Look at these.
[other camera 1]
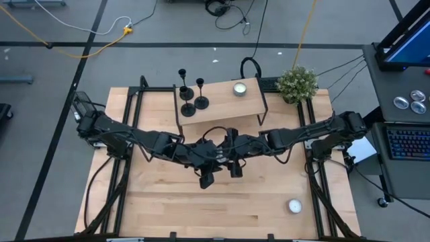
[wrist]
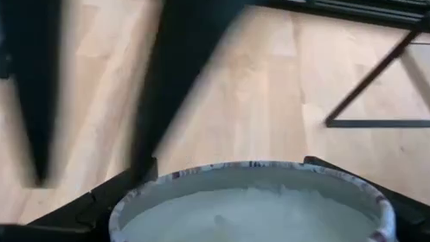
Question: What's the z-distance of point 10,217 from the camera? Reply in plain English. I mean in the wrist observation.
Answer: It's about 26.8 centimeters away.

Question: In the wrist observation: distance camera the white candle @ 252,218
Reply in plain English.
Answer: The white candle @ 252,218 sits about 7.7 centimeters away.

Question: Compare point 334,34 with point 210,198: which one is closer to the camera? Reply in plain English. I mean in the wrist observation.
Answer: Point 210,198, it seems.

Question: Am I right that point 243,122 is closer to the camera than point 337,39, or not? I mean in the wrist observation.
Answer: yes

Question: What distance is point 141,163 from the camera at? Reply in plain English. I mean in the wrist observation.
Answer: That's 6.6 centimeters.

